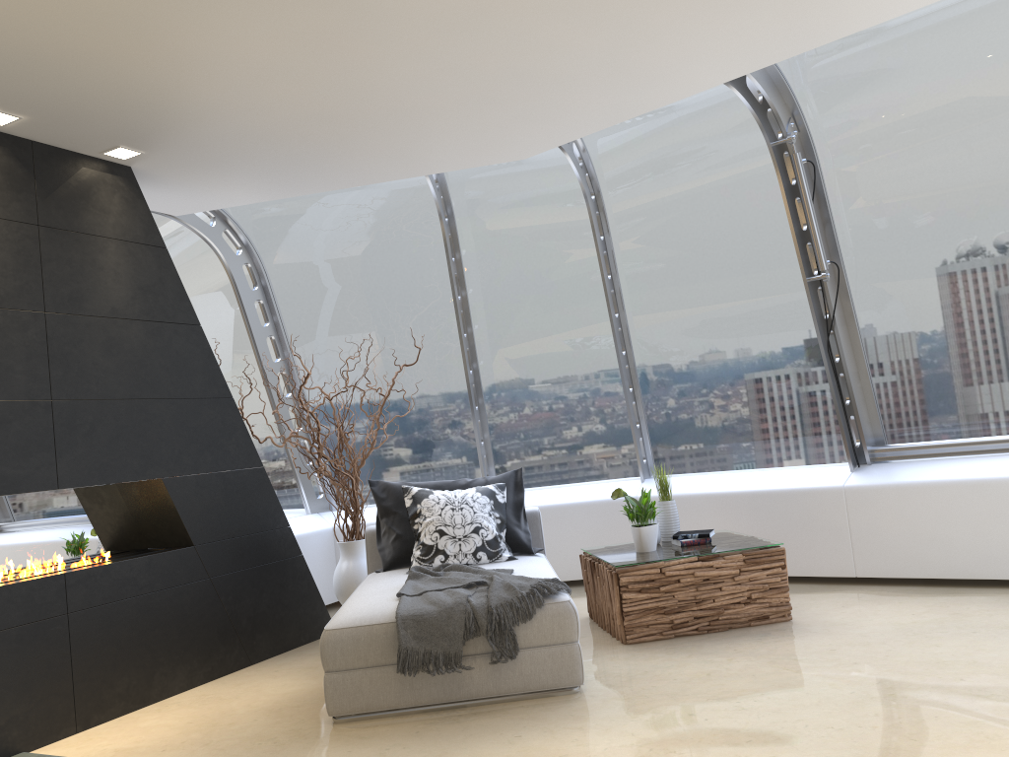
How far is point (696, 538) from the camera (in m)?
5.168
